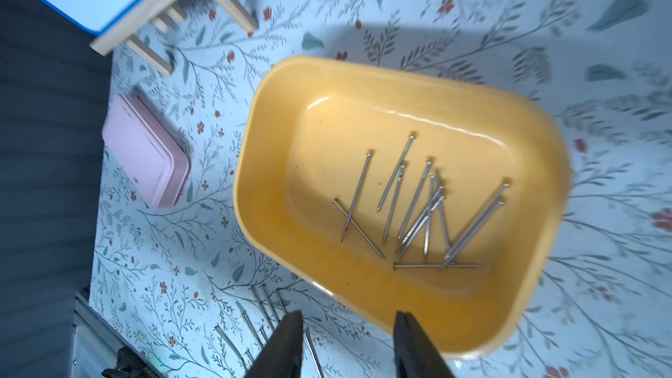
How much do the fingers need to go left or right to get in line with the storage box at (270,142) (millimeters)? Left by 83mm.
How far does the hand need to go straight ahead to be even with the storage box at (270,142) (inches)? 7.1in.
